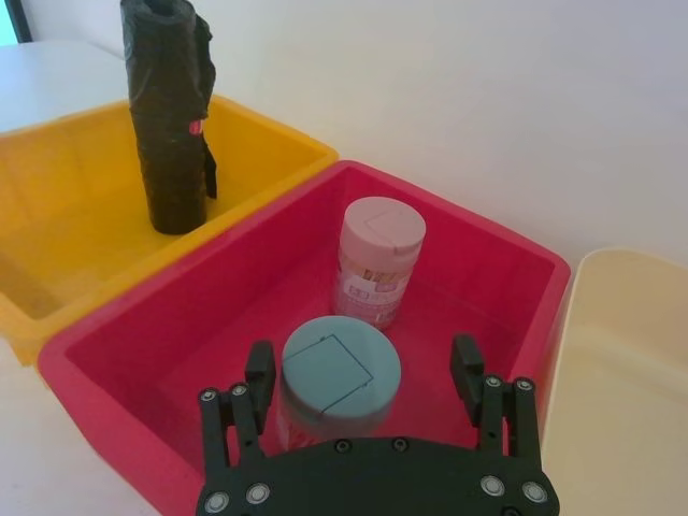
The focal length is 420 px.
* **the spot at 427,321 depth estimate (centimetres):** 30
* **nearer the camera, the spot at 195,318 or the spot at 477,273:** spot at 195,318
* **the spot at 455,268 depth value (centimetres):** 31
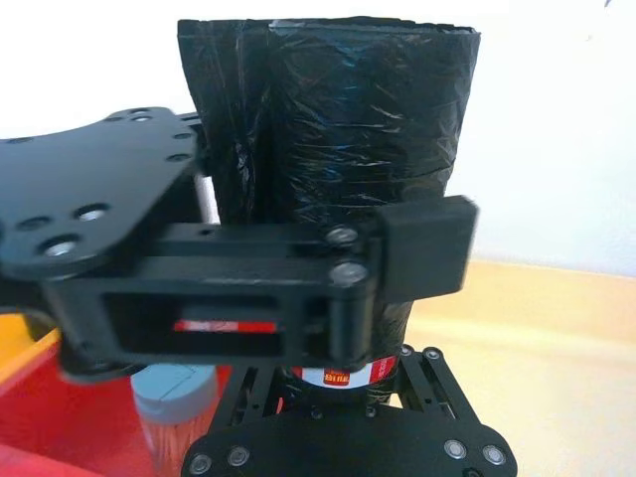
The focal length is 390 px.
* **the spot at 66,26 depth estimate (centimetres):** 44
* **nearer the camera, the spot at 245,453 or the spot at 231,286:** spot at 231,286
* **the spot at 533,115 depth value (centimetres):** 36
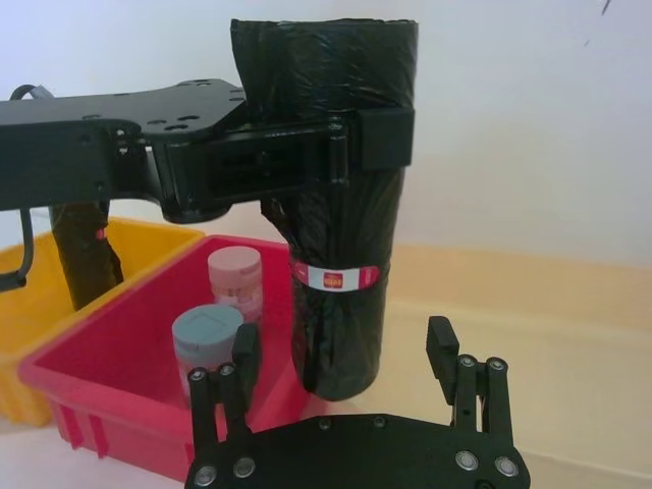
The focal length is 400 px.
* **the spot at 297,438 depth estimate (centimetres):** 9
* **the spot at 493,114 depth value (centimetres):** 41
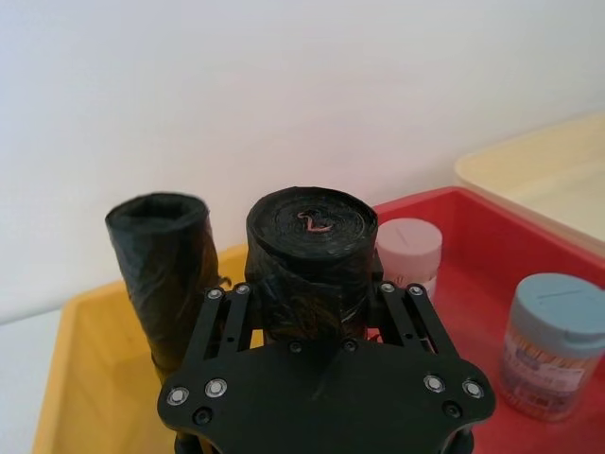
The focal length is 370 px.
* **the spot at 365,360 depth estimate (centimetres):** 11
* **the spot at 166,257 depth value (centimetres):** 17
